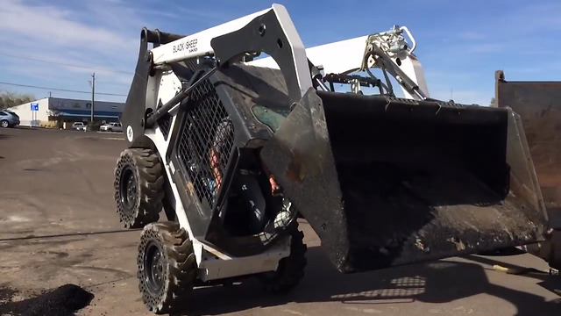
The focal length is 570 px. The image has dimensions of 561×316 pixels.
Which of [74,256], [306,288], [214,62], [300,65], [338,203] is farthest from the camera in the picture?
[74,256]

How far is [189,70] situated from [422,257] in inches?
137

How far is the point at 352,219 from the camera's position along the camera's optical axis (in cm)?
385

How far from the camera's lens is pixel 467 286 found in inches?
281

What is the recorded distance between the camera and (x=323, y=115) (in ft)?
11.9

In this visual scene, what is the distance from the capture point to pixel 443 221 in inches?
162

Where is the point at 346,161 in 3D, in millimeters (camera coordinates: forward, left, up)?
(4359, -503, -23)

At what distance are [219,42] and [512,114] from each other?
258 centimetres

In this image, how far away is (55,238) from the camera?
9.59 metres

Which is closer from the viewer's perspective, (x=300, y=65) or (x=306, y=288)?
(x=300, y=65)

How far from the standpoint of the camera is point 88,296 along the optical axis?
20.6ft

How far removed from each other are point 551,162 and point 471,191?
1.57m

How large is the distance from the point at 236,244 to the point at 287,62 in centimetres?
204

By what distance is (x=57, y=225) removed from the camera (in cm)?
1082

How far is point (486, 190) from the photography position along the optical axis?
4.68m

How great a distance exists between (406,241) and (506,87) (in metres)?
2.81

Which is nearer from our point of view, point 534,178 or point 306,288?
point 534,178

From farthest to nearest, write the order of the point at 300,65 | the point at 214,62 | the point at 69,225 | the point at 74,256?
the point at 69,225 → the point at 74,256 → the point at 214,62 → the point at 300,65

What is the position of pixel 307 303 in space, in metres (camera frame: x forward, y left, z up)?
(6.37, -0.30, -1.61)

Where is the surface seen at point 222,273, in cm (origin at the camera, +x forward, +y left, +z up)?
(568, 58, -114)

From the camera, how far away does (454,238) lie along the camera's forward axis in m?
3.96

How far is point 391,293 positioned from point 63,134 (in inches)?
1439

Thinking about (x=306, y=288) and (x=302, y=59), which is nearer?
(x=302, y=59)
